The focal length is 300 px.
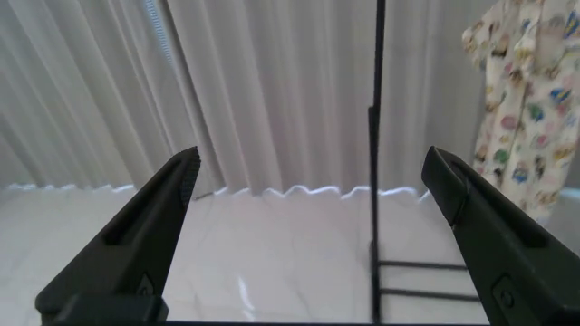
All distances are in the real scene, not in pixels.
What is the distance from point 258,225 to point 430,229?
0.864 metres

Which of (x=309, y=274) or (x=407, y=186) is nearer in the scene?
(x=309, y=274)

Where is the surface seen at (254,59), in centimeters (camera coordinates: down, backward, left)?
(-51.3, -140.6, 16.9)

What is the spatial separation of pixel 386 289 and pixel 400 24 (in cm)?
111.6

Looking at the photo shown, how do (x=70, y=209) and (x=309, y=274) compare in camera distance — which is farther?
(x=70, y=209)

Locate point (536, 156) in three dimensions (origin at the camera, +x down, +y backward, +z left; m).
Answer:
(-0.025, -0.768, -0.656)

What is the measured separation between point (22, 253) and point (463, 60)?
2522 mm

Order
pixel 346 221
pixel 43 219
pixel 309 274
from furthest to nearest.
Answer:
pixel 43 219 → pixel 346 221 → pixel 309 274

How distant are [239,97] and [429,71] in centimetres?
92.4

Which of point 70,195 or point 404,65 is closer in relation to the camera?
point 404,65

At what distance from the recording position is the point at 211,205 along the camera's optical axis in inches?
70.13

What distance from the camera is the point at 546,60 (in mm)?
696

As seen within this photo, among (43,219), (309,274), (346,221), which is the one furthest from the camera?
(43,219)

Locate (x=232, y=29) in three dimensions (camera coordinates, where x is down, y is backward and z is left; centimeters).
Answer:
(-63.8, -136.0, 26.6)

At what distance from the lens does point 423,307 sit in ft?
3.537

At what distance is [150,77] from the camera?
1517mm

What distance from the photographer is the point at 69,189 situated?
2.157 meters

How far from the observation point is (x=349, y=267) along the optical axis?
1.285 metres

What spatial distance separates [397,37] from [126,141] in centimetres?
171.0

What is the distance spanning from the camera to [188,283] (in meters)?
1.316

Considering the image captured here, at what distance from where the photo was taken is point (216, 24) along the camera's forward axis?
1.352 meters

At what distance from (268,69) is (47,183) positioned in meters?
2.036

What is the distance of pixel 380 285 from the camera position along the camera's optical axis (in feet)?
3.873
